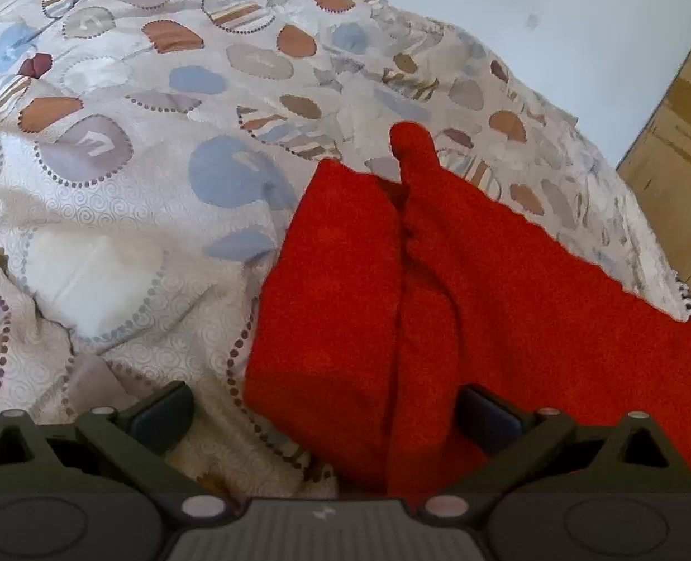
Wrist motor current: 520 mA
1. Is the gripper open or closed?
Open
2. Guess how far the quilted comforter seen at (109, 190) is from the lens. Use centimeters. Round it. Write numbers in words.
Seventeen centimetres
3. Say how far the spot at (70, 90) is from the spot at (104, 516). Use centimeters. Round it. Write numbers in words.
Thirty-one centimetres
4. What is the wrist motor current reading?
The wrist motor current is 520 mA.
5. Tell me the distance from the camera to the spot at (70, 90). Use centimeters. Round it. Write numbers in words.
Twenty-three centimetres
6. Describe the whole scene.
A folded red cloth lies on a rumpled, light-coloured bed cover printed with rounded shapes in blue, brown, grey and white. The two dark fingers of a gripper reach in from the bottom edge of the view. A plain pale wall and a brown surface can be seen in the top right corner.
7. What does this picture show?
A robot gripper is positioned over a red piece of fabric lying on a pale, patterned bed cover.
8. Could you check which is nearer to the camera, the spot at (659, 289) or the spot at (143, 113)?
The spot at (143, 113)
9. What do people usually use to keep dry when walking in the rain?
An umbrella or raincoat
